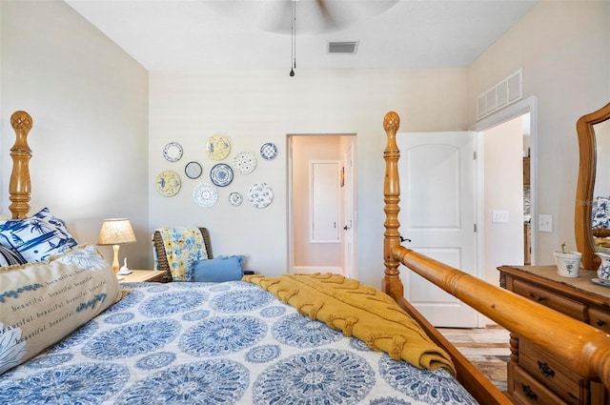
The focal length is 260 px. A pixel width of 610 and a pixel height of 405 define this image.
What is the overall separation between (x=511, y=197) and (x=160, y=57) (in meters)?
3.91

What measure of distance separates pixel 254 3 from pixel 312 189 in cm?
312

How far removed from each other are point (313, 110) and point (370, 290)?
2.23 meters

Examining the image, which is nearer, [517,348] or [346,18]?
[517,348]

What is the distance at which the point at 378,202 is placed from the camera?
9.67 ft

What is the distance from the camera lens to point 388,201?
1.52m

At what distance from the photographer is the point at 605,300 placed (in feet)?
3.52

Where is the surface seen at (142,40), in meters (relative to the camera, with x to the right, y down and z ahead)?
(-1.50, -1.50, 2.43)

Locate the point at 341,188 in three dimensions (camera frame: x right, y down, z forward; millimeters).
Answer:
(613, -239, 4398)

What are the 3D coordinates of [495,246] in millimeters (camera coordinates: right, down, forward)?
(1982, 457, 2744)

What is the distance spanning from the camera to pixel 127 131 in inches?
104

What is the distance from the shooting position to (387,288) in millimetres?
1496

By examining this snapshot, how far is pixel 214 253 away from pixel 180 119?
157cm

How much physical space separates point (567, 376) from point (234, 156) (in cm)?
299

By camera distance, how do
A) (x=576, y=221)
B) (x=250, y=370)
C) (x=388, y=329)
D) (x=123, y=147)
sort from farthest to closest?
(x=123, y=147) > (x=576, y=221) > (x=388, y=329) > (x=250, y=370)

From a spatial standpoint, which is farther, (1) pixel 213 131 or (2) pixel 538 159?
(1) pixel 213 131

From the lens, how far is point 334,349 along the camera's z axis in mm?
819

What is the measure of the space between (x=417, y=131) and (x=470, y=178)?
0.75m

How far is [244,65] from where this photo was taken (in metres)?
2.85

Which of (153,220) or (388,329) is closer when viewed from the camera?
(388,329)

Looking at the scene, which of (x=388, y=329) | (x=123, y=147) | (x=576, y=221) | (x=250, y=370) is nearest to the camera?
(x=250, y=370)

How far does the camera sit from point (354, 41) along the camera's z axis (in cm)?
242

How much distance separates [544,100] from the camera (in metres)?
1.90
